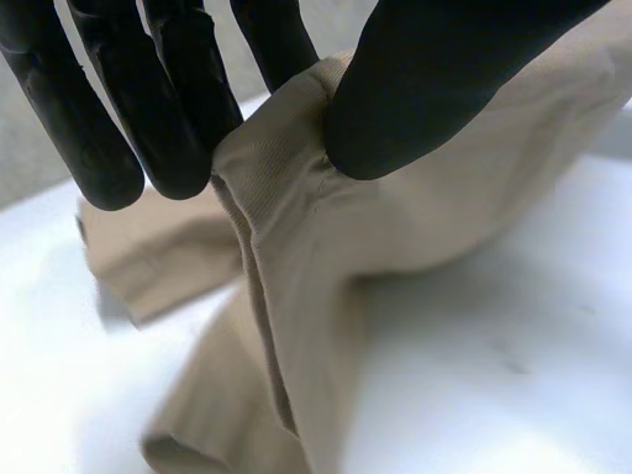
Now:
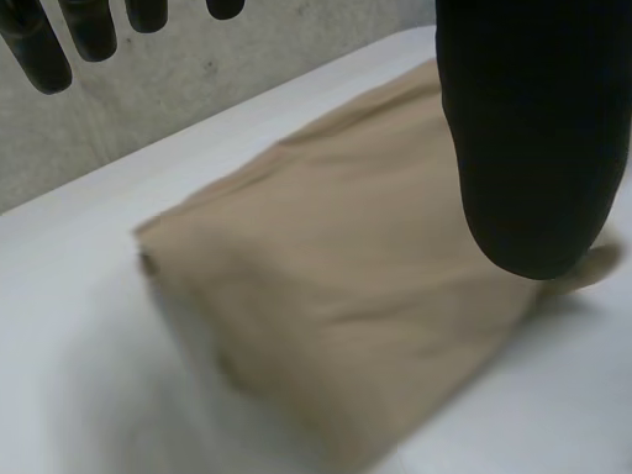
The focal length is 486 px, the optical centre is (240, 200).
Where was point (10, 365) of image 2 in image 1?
[92, 294]
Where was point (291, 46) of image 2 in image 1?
[328, 35]
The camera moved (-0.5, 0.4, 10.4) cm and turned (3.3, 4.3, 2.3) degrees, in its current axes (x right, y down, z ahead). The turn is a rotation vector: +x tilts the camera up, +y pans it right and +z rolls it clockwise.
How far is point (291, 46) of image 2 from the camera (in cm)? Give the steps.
In image 1: (328, 35)
Lens distortion: small
Without the rotation = (328, 35) rotated by (-3.3, -4.3, -2.3) degrees = (284, 65)
Parallax in y = 65 − 46 = 19 px
Pixels from centre = 65 − 200 = -135 px
Depth = (focal length × move down − pixels from centre × move ahead) ÷ parallax = (486 × 0.4 − (-135) × 10.4) ÷ 19 = (194.4 − (-1404)) ÷ 19 = 1598.4 ÷ 19 = 84.1 cm
